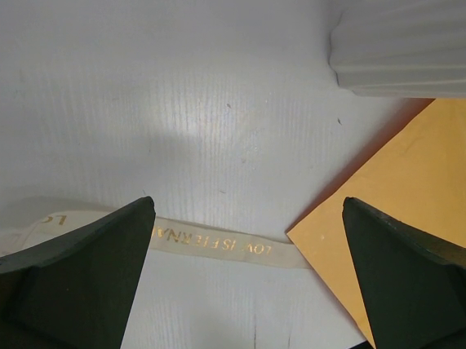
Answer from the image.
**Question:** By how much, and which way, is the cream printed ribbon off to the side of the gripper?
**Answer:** For the fingers to line up with the cream printed ribbon, the hand should shift 5.5 cm to the left.

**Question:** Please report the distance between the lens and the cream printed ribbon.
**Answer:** The camera sees the cream printed ribbon at a depth of 24.2 cm.

